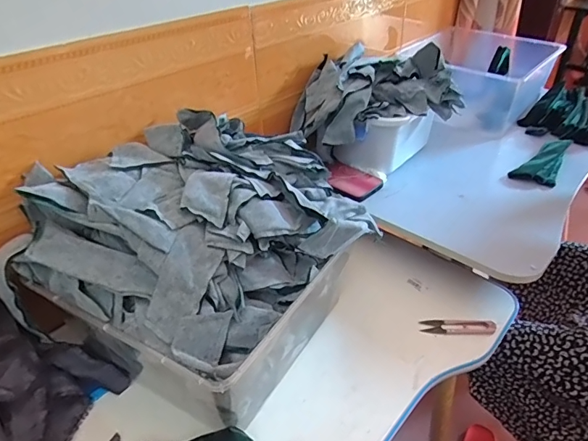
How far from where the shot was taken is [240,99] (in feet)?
2.421

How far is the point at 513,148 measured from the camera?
948 millimetres

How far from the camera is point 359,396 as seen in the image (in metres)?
0.522

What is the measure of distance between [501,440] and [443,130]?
0.874 m

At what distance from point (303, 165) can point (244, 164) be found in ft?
0.261

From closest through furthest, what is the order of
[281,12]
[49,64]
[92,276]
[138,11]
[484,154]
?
[92,276] < [49,64] < [281,12] < [484,154] < [138,11]

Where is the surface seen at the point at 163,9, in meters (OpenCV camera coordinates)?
(-0.433, -0.706, 1.490)

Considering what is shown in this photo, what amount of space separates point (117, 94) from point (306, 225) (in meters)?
0.307

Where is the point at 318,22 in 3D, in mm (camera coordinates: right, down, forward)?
(48, -374, 821)

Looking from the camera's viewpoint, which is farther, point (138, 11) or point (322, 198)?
point (138, 11)

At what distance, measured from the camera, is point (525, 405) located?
839mm

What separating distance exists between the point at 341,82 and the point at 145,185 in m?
0.393

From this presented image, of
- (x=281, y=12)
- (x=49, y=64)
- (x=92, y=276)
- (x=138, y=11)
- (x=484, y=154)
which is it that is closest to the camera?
(x=92, y=276)

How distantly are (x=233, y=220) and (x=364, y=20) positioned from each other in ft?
3.776

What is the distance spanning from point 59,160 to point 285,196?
28.4cm

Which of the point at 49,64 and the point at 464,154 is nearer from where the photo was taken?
the point at 49,64

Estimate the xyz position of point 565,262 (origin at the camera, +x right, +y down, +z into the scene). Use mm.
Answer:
(642, 98, 988)

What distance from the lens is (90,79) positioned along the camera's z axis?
22.06 inches

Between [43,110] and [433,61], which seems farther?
[433,61]

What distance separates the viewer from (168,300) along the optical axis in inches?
18.18

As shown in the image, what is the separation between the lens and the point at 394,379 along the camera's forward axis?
0.545 metres

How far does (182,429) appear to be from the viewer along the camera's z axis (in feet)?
1.637

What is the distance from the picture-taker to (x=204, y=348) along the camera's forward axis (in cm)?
45.7
